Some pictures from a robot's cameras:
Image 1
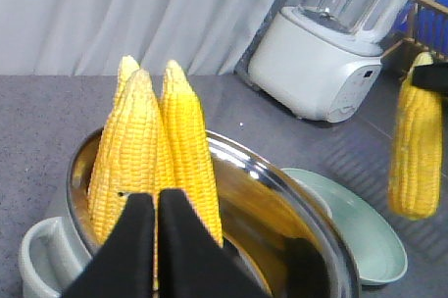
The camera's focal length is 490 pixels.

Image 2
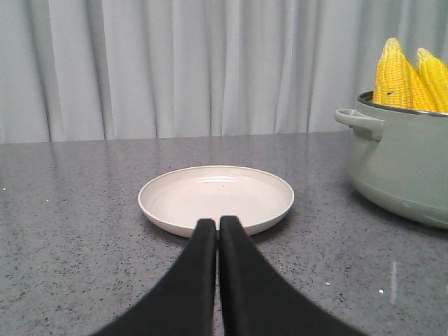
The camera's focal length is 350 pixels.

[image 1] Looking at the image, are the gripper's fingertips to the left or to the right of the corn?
left
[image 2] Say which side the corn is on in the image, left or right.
right
